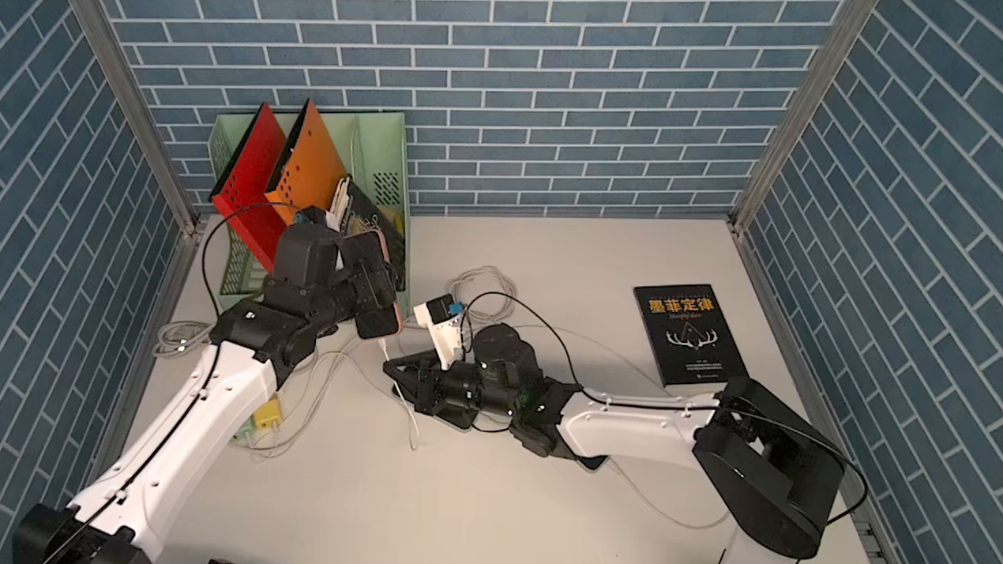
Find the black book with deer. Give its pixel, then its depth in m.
(693, 313), 1.062 m
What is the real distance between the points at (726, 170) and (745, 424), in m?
0.793
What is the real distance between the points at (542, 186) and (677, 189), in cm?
28.2
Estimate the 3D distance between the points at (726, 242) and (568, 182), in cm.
35.6
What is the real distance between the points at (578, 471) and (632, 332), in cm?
29.0
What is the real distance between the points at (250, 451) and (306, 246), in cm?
47.1
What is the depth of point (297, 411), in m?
0.954
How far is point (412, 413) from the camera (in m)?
0.950
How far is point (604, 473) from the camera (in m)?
0.892
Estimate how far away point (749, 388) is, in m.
0.514
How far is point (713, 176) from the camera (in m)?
1.197
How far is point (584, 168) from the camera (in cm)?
117.9
